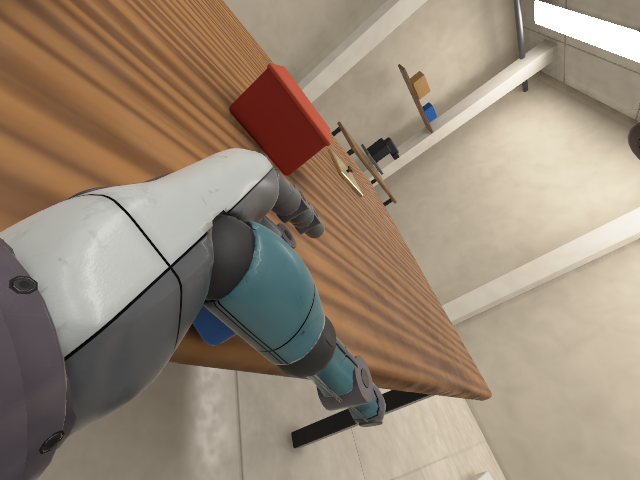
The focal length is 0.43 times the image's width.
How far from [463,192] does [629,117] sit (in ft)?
8.10

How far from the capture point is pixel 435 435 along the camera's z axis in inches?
99.41

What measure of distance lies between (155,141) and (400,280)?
665 mm

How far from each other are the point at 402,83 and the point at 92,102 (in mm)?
6331

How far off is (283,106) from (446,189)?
19.522 feet

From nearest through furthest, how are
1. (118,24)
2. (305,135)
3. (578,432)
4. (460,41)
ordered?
(118,24)
(305,135)
(578,432)
(460,41)

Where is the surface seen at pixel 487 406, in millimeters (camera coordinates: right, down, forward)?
(2294, 2281, 3967)

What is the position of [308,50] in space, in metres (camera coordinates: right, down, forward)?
(-0.189, -3.109, 4.751)

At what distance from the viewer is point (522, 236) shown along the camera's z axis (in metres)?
4.59

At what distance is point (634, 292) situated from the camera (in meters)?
3.60

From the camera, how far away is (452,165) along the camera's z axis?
19.263 feet

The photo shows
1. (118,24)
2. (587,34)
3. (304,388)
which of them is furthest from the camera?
(587,34)

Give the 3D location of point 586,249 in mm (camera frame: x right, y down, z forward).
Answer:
(3555, 127, 3863)

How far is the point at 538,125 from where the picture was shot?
5.19m

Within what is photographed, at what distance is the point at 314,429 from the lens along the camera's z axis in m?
1.18

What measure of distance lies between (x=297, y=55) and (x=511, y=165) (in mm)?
4174

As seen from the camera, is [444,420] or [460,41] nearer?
[444,420]

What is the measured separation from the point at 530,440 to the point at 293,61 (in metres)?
6.37

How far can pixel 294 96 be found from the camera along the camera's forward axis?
15.79 inches

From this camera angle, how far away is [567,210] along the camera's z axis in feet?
14.38

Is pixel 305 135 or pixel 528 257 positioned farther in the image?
pixel 528 257

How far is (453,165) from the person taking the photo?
19.219 feet
